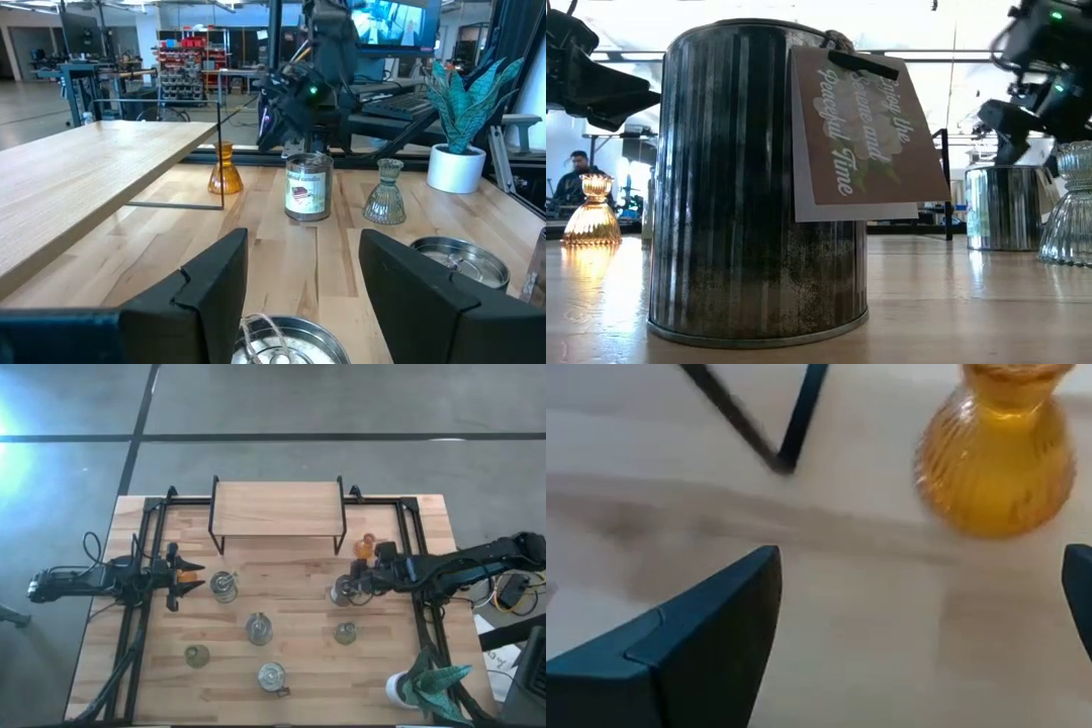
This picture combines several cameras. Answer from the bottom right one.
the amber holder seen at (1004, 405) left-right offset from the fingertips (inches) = right 1.0
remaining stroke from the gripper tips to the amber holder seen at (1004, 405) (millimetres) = 48
